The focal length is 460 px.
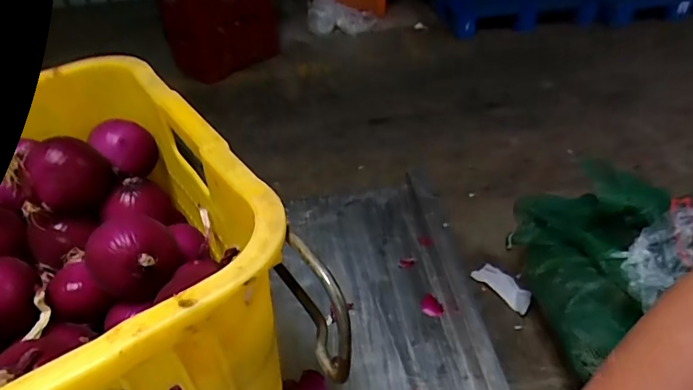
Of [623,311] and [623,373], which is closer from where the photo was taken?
[623,373]

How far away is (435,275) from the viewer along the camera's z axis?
64.2 cm

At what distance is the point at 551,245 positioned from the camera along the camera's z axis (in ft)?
4.209

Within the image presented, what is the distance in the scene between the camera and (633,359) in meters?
0.306

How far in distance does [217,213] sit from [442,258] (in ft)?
1.005

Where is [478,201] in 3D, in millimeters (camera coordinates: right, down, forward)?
(613, 32, 2128)

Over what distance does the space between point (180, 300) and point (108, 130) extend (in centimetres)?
38.0

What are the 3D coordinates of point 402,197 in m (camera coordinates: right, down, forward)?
(0.094, 0.004, 0.773)

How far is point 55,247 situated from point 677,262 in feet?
4.092

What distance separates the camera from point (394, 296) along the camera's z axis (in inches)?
24.55

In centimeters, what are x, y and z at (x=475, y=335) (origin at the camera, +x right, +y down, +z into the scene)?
(14.8, 16.1, 52.6)

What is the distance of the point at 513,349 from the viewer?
1455mm

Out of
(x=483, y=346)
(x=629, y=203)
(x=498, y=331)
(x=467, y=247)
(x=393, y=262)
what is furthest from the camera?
(x=467, y=247)

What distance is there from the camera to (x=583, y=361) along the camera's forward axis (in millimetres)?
1085

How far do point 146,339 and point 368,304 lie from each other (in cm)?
39.4

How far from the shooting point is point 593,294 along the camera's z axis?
115.6 centimetres

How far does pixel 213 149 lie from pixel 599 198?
1.218 metres

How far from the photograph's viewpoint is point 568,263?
124.4 cm

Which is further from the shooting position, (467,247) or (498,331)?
(467,247)

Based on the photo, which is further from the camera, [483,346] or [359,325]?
[359,325]

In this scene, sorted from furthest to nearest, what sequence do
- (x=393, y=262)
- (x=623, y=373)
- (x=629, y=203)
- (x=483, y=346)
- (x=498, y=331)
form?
(x=498, y=331) → (x=629, y=203) → (x=393, y=262) → (x=483, y=346) → (x=623, y=373)

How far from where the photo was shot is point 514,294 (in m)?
1.547

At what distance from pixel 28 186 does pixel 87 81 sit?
0.173 metres
